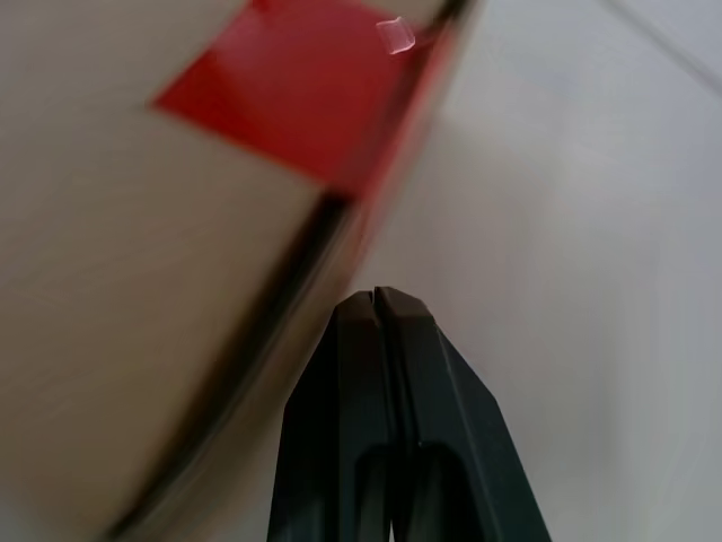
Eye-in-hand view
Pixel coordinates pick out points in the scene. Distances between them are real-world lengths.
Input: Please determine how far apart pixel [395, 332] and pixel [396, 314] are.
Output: Approximately 0.2 inches.
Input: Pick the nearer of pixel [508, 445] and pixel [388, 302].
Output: Pixel [508, 445].
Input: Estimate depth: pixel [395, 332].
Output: Approximately 2.8 inches.
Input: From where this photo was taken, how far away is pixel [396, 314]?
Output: Approximately 2.9 inches.
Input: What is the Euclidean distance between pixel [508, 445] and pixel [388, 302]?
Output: Approximately 1.2 inches.
